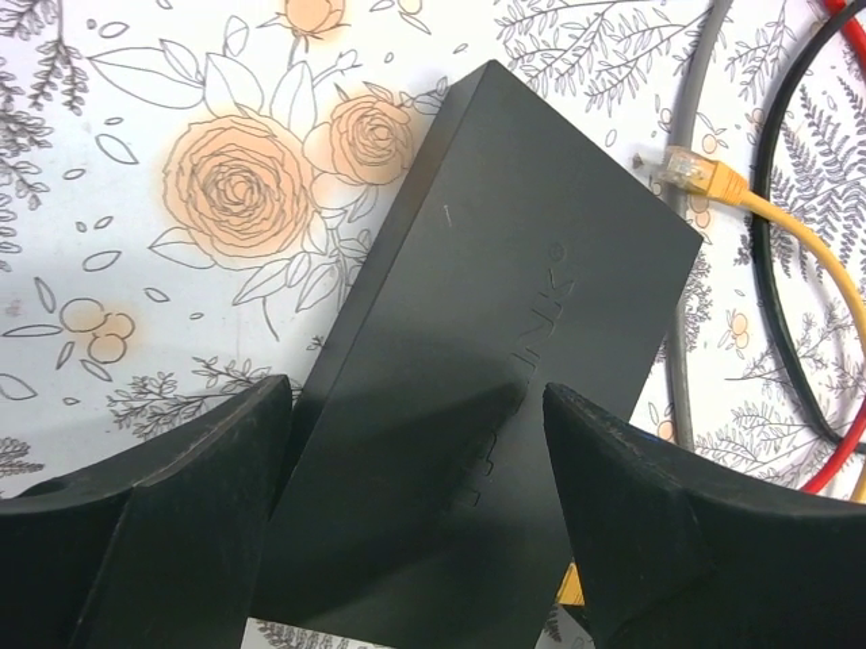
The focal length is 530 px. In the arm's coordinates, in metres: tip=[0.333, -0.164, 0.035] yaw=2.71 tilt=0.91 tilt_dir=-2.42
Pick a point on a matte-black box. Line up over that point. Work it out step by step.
Matte-black box: at (528, 267)
Spot straight below the gripper: (417, 393)
Error right in the image ≈ 0.031 m
Error up in the image ≈ 0.035 m
Image right, in the arm's axes = (cos(yaw), sin(yaw)) = (cos(2.71), sin(2.71)) = (-0.908, 0.418)
Image up, in the arm's axes = (-sin(yaw), cos(yaw)) = (-0.418, -0.908)
Move = error right × image right + error up × image up = 0.031 × (-0.908, 0.418) + 0.035 × (-0.418, -0.908) = (-0.043, -0.019) m
Target = tip + move = (0.333, -0.164) + (-0.043, -0.019) = (0.290, -0.183) m
Distance to move = √((-0.043)² + (-0.019)²) = 0.047 m
Lined up before moving (within 0.02 m)? 0.047 ≥ 0.02, so no
